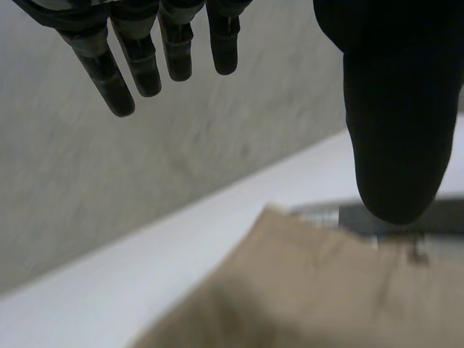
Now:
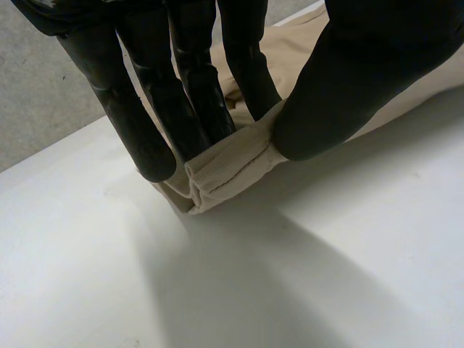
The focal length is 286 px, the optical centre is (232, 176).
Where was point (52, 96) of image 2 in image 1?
[64, 226]
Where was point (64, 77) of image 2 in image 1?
[79, 210]
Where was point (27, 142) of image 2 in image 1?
[31, 269]
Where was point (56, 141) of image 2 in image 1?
[58, 268]
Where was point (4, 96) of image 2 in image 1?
[21, 226]
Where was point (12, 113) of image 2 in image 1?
[24, 242]
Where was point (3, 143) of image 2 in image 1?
[7, 270]
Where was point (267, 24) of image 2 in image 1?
[275, 160]
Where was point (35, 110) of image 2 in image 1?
[46, 239]
